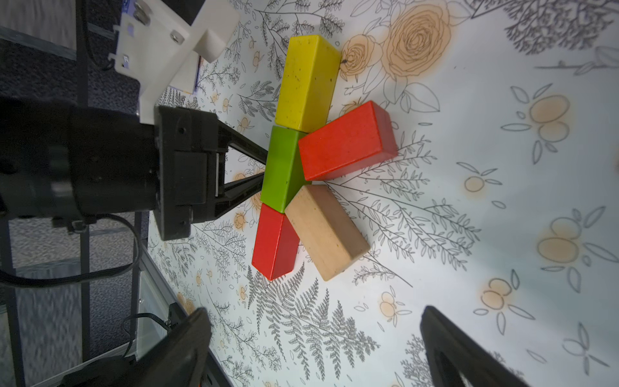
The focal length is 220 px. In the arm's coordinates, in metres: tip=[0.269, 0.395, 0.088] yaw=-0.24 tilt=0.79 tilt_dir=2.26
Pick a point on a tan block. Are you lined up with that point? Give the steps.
Tan block: pixel (336, 245)
Spot straight below the gripper: (381, 269)
Offset right in the picture ≈ -0.018 m
Offset up in the picture ≈ 0.018 m
Picture right, in the arm's axes = (cos(yaw), sin(yaw)) = (cos(-0.24), sin(-0.24)) = (0.971, -0.238)
Picture up, in the arm's axes = (-sin(yaw), cos(yaw)) = (0.238, 0.971)
Move = offset right · picture right + offset up · picture up = -0.018 · (0.971, -0.238) + 0.018 · (0.238, 0.971) = (-0.013, 0.022) m
New position = tip + move = (0.269, 0.395) + (-0.013, 0.022) = (0.256, 0.417) m
Distance to move = √((-0.013)² + 0.022²) = 0.026 m
Lined up (within 0.02 m)? 0.026 ≥ 0.02, so no
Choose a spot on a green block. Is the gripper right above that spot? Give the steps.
Green block: pixel (284, 179)
Spot straight below the gripper: (381, 269)
Offset right in the picture ≈ -0.065 m
Offset up in the picture ≈ 0.059 m
Picture right, in the arm's axes = (cos(yaw), sin(yaw)) = (cos(-0.24), sin(-0.24)) = (0.971, -0.238)
Picture up, in the arm's axes = (-sin(yaw), cos(yaw)) = (0.238, 0.971)
Move = offset right · picture right + offset up · picture up = -0.065 · (0.971, -0.238) + 0.059 · (0.238, 0.971) = (-0.049, 0.073) m
New position = tip + move = (0.269, 0.395) + (-0.049, 0.073) = (0.220, 0.468) m
Distance to move = √((-0.049)² + 0.073²) = 0.088 m
Lined up (within 0.02 m)? 0.088 ≥ 0.02, so no
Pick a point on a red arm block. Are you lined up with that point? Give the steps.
Red arm block: pixel (276, 246)
Spot straight below the gripper: (381, 269)
Offset right in the picture ≈ -0.076 m
Offset up in the picture ≈ 0.008 m
Picture right, in the arm's axes = (cos(yaw), sin(yaw)) = (cos(-0.24), sin(-0.24)) = (0.971, -0.238)
Picture up, in the arm's axes = (-sin(yaw), cos(yaw)) = (0.238, 0.971)
Move = offset right · picture right + offset up · picture up = -0.076 · (0.971, -0.238) + 0.008 · (0.238, 0.971) = (-0.072, 0.026) m
New position = tip + move = (0.269, 0.395) + (-0.072, 0.026) = (0.197, 0.421) m
Distance to move = √((-0.072)² + 0.026²) = 0.077 m
Lined up (within 0.02 m)? 0.077 ≥ 0.02, so no
